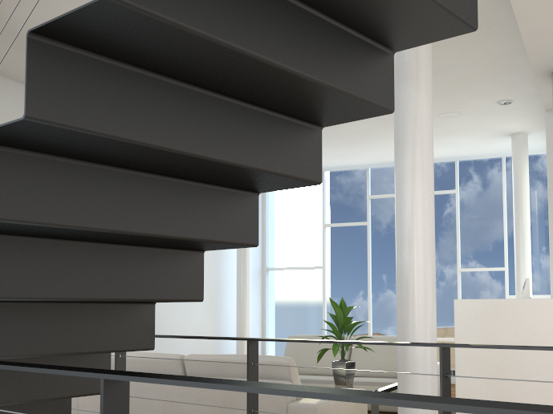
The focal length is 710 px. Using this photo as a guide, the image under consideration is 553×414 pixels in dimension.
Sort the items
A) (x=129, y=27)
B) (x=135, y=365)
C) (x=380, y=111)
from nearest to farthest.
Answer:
(x=129, y=27)
(x=380, y=111)
(x=135, y=365)

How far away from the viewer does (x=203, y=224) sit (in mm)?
2028

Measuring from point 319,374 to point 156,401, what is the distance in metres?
2.63

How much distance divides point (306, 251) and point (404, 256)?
5758 millimetres

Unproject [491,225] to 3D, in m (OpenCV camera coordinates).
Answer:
(2.29, 0.19, 7.50)

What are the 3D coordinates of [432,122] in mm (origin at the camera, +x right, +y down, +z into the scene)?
(592, -321, 2705)

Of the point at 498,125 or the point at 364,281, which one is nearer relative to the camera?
the point at 498,125

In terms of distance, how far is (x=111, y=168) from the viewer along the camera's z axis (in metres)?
1.81

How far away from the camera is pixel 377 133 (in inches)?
258

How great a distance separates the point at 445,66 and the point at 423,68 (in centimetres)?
217

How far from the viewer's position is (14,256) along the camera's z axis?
1851 millimetres

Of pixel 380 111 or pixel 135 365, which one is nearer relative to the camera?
pixel 380 111

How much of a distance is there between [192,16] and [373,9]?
0.49 metres

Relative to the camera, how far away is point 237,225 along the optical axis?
2.13m

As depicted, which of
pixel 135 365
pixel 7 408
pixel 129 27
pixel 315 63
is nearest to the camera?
pixel 129 27

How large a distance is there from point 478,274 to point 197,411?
4.66m

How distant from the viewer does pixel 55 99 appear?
1424 mm

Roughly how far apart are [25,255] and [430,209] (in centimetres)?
145

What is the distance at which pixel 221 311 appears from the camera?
756cm

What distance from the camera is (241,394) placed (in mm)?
3523

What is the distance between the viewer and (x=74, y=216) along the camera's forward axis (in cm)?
171

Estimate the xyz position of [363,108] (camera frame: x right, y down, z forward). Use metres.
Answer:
(0.23, -0.26, 1.88)

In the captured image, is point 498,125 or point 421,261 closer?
point 421,261
